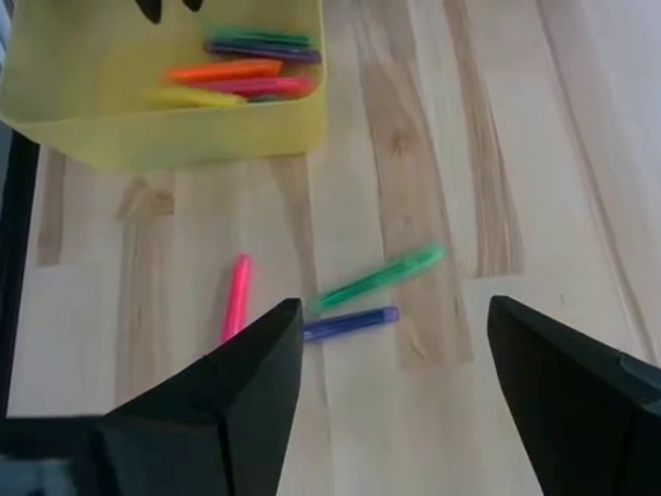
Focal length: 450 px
Quick one: how much further out is point (121, 134) than point (223, 396)?
a) 0.434 metres
b) 0.921 metres
c) 0.205 metres
d) 0.097 metres
=> c
Out of point (656, 273) and point (384, 77), which one is the farther away?
a) point (656, 273)
b) point (384, 77)
=> b
distance from point (384, 77) to point (223, 396)?
a) 0.299 metres
b) 0.155 metres
=> a
depth of point (628, 68)
a) 0.304 metres
b) 0.477 metres
=> a
how far away is point (584, 438) from point (121, 134)
a) 0.487 metres
b) 0.274 metres
=> b
What's the z-distance of point (584, 438) from the camera?
a) 0.252 metres
b) 0.069 metres
c) 0.132 metres
=> b
